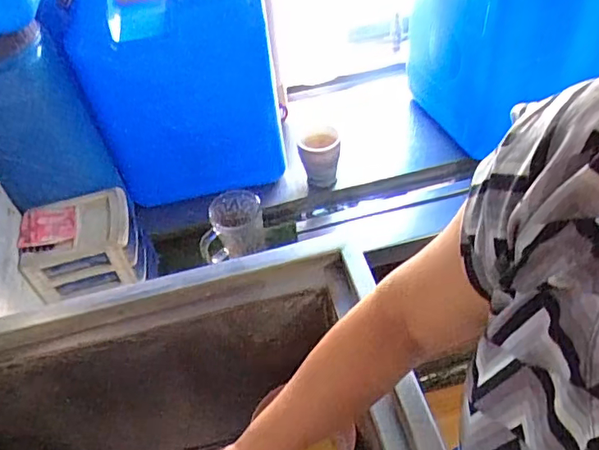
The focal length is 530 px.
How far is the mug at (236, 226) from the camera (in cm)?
93.3
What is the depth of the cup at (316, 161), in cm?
106.8
